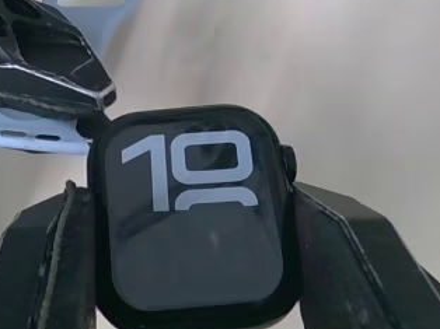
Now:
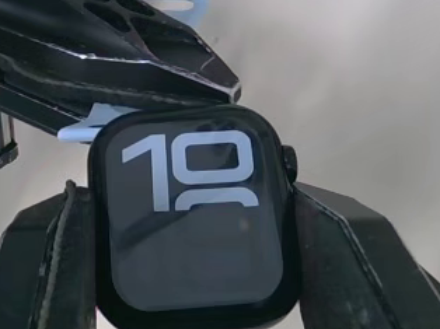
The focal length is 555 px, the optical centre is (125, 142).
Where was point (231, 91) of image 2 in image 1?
moved
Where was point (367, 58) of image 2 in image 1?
[355, 50]
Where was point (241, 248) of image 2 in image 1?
moved
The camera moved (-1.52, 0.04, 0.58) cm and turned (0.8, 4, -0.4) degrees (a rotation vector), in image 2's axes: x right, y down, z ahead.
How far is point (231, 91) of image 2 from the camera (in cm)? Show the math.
In image 1: it moved, so can't triangulate
Depth by eye ~ 10.9 cm
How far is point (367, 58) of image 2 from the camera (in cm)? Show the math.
In image 1: (355, 50)
Lens distortion: small
Without the rotation = (355, 50) rotated by (-0.8, -4, 0.4) degrees = (311, 62)
Parallax in x = 311 - 367 = -56 px
Pixels from centre = 311 - 125 = 186 px
Depth = (focal length * move right - pixels from centre * move ahead) / parallax = (555 * (-1.52) - 186 * 0.58) / (-56) = (-843.6 - 107.88) / (-56) = -951.48 / (-56) = 17.0 cm
